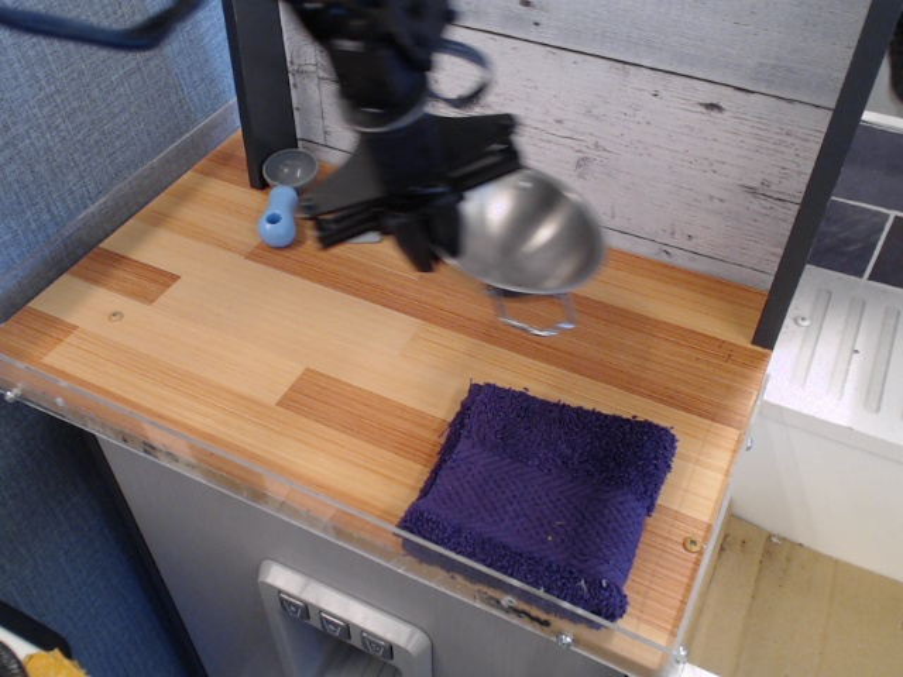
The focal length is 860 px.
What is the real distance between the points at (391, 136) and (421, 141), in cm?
1.4
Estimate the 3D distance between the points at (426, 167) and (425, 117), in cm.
2.8
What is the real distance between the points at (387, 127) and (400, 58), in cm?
2.8
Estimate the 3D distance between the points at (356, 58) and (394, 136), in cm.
4.1
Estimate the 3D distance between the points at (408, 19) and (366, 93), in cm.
4.1
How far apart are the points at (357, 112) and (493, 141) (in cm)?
6.9
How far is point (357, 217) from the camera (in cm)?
38.9
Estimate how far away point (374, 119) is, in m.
0.330
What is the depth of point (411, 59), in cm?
32.4
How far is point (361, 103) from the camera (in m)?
0.335
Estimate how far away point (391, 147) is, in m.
0.352
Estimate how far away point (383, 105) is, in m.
0.333
